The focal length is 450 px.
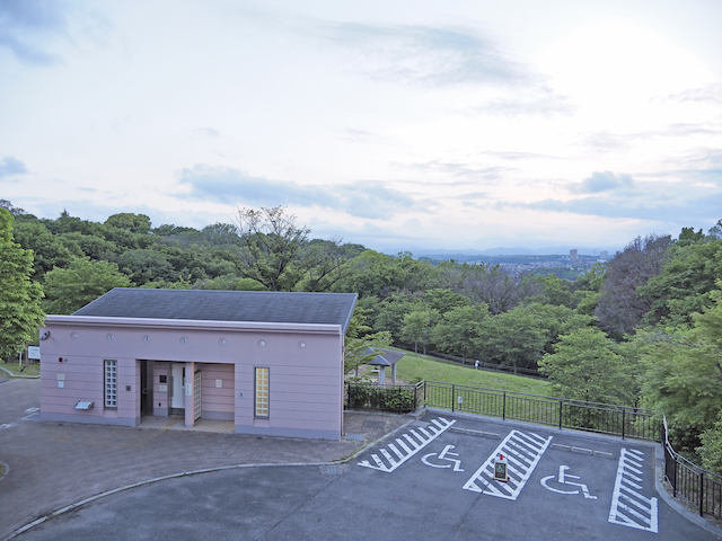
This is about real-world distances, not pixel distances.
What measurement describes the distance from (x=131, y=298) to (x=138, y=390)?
163 inches

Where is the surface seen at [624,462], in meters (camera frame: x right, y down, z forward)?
(6.98, 5.10, 11.80)

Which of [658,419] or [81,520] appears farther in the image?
[658,419]

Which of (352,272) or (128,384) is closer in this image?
(128,384)

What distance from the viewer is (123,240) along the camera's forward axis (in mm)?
54094

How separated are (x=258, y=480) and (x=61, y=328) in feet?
29.0

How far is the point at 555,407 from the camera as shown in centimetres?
1898

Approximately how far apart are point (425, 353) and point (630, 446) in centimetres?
2652

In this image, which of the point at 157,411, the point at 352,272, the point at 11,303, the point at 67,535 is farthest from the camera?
the point at 352,272

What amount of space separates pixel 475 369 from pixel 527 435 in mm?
18058

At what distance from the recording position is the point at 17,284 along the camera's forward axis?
1069cm

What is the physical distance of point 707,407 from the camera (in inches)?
409

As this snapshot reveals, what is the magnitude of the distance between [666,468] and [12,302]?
52.9 feet

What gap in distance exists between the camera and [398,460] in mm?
11836

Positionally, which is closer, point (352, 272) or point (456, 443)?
point (456, 443)

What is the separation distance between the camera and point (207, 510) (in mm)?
9258

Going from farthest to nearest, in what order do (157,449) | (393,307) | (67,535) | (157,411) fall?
(393,307) > (157,411) > (157,449) > (67,535)

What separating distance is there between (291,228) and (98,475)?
87.8 ft

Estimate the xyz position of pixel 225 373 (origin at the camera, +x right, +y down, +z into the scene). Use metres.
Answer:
(-4.54, 3.45, 14.88)

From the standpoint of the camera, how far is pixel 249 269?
3619 centimetres

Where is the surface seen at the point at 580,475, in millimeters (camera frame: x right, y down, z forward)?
(5441, 5077, 11047)

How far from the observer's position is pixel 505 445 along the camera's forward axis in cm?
1280

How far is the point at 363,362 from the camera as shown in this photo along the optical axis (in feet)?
59.2
